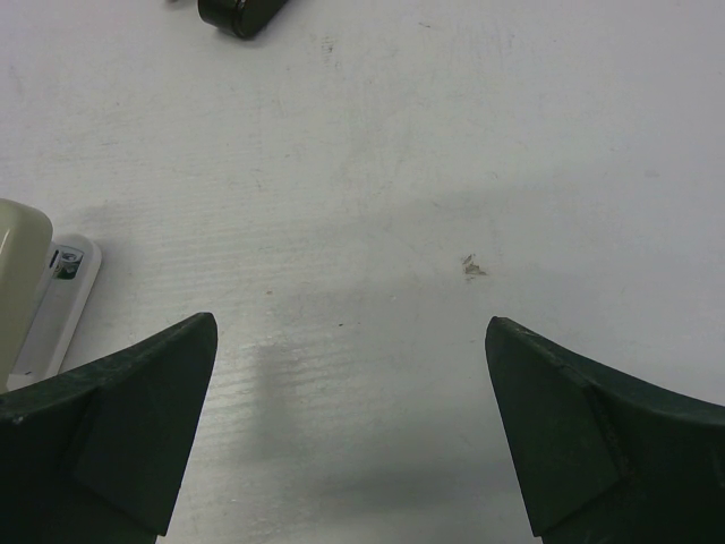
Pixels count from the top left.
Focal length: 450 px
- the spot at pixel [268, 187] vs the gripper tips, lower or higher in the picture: higher
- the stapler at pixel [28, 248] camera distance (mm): 159
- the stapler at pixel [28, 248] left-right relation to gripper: left
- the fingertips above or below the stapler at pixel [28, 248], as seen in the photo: below
